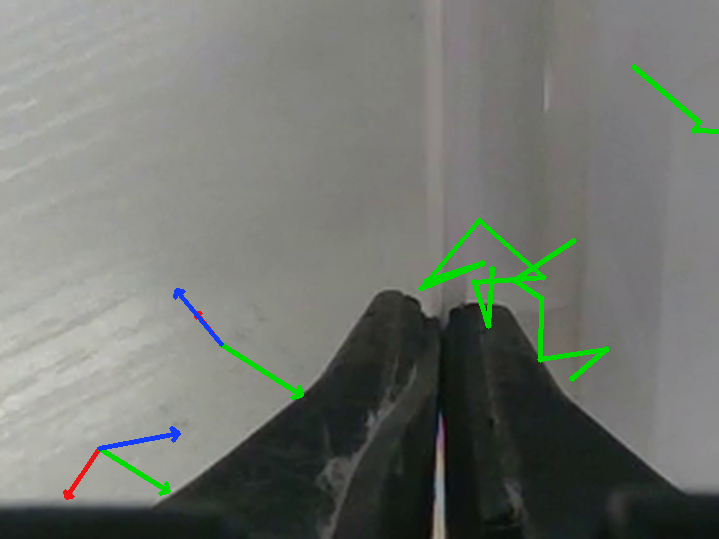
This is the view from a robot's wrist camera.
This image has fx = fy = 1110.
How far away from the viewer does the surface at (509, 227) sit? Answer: 6.8 inches
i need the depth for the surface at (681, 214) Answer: 7.0 inches
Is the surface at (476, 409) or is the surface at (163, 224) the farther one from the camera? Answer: The surface at (163, 224)
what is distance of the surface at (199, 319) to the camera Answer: 7.1 inches
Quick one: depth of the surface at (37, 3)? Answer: 6.3 inches
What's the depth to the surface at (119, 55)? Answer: 6.5 inches
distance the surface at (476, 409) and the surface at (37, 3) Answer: 3.8 inches
